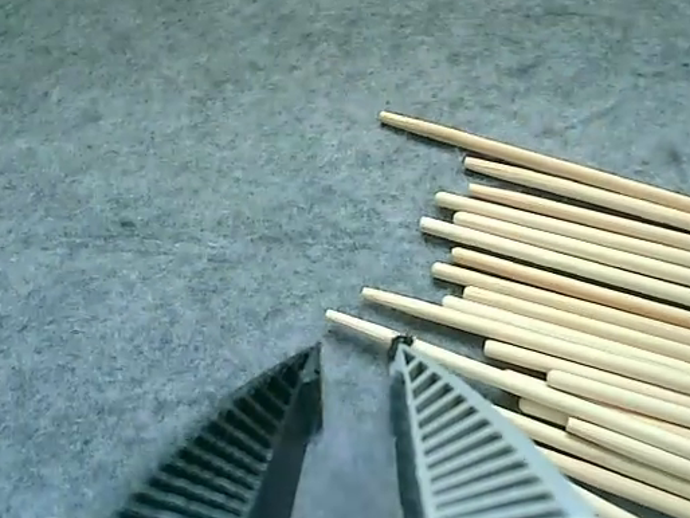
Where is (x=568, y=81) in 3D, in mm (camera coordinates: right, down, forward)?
(90, -72, 248)

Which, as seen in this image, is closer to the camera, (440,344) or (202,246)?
(440,344)

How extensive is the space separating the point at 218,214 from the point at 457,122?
0.103 m

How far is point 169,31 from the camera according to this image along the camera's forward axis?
0.296 m

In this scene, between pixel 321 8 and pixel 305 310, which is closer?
pixel 305 310

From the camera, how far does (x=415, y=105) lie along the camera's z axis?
25.3cm

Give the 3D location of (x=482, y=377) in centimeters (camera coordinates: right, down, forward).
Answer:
(4.4, 3.8, 19.3)

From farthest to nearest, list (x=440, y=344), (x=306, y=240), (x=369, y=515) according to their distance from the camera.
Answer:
1. (x=306, y=240)
2. (x=440, y=344)
3. (x=369, y=515)

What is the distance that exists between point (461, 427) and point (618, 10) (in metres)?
0.228

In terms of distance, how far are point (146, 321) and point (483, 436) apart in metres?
0.159

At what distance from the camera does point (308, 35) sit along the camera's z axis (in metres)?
0.281

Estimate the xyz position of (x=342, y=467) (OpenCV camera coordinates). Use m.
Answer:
(-0.001, 0.066, 0.191)

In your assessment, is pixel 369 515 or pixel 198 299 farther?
pixel 198 299

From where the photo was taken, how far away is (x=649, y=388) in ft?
0.606

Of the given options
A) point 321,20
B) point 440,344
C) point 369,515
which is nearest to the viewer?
point 369,515

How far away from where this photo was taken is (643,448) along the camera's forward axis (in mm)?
175

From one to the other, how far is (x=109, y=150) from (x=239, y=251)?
0.084m

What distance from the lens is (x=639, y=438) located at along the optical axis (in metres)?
0.177

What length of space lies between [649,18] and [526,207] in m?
0.108

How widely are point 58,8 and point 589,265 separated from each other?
0.289 m

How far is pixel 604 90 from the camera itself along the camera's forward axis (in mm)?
243

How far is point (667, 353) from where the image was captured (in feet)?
0.621

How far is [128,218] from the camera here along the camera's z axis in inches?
9.79
